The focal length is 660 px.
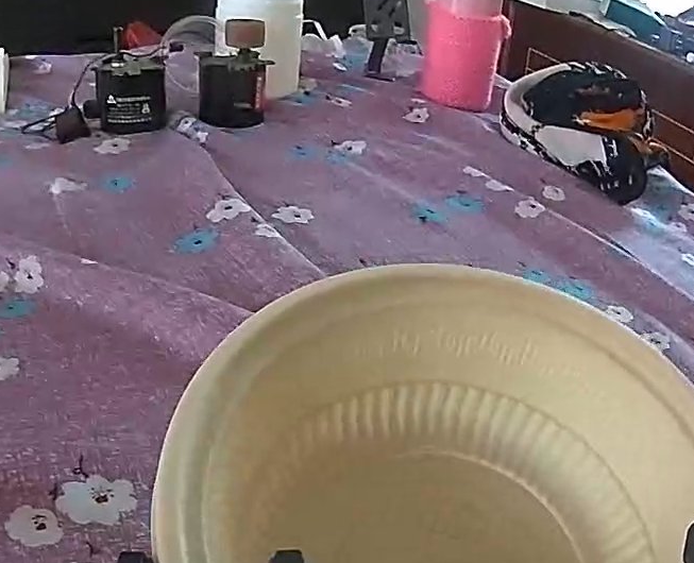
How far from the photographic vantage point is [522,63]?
1.532 metres

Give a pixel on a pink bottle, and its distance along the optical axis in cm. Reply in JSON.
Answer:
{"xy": [461, 39], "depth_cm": 65.0}

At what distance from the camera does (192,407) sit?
0.440 ft

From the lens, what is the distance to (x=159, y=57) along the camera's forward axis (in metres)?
0.527

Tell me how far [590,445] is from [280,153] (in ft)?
1.188

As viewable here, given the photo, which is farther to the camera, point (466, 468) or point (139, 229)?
point (139, 229)

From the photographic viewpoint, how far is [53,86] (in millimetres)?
611

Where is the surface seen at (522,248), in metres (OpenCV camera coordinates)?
(0.116, -0.025, 0.421)

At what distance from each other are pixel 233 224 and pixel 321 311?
20.8 cm

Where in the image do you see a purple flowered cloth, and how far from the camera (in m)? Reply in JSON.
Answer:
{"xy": [27, 278], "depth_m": 0.301}

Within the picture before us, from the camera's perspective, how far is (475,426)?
18.4 cm

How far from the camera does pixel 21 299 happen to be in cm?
29.2

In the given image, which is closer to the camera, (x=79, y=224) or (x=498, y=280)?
(x=498, y=280)

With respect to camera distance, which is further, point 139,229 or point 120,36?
point 120,36

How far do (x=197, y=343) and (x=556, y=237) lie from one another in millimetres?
269

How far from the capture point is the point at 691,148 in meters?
1.101

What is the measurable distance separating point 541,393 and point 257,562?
0.094m

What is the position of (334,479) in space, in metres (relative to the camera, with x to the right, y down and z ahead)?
(-0.003, 0.052, 0.168)

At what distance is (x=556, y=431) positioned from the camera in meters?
0.180

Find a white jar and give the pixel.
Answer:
[285,53]
